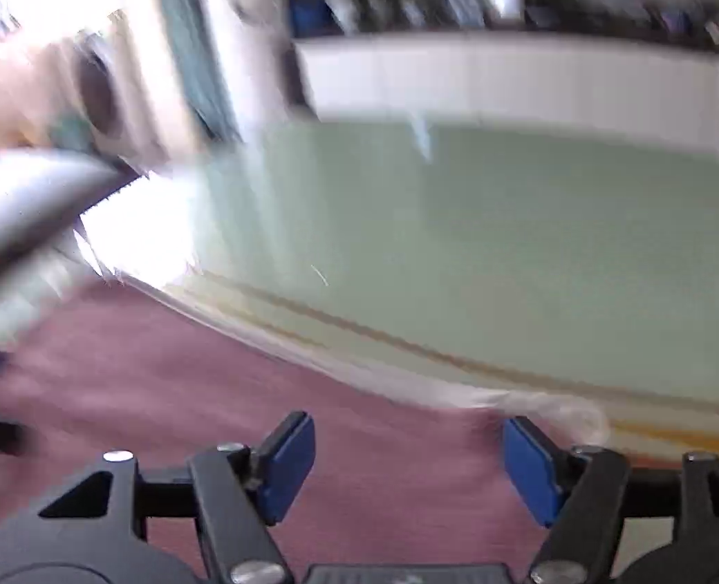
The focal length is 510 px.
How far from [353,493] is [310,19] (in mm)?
2199

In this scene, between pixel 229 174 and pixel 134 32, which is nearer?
pixel 229 174

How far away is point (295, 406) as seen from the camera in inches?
9.49

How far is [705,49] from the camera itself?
1.038m

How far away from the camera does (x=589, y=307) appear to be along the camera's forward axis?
0.266 m

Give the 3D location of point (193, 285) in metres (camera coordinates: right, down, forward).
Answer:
(-0.122, -0.005, 0.367)

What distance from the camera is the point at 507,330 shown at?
0.266 metres

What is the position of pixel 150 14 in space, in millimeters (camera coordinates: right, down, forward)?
(-1024, -1314, 2050)

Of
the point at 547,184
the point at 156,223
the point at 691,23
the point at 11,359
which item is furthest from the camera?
the point at 691,23

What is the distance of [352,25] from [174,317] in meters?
1.969

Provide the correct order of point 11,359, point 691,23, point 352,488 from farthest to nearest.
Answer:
point 691,23 → point 11,359 → point 352,488

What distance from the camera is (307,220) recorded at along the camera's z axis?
0.416m

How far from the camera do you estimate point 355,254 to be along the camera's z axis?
359mm

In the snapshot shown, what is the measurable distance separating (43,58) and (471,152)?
3.491 meters

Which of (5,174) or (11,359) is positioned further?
(5,174)

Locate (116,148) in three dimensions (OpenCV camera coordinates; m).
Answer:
(-1.473, -0.854, 2.768)

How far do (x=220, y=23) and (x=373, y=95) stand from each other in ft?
2.591

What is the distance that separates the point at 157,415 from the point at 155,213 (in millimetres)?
313

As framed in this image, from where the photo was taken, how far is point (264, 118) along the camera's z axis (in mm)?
2184

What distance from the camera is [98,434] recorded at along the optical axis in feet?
0.807

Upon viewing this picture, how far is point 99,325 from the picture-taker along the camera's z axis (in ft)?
1.107

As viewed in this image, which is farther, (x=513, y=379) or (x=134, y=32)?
(x=134, y=32)

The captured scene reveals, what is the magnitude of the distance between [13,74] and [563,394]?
370.6 cm
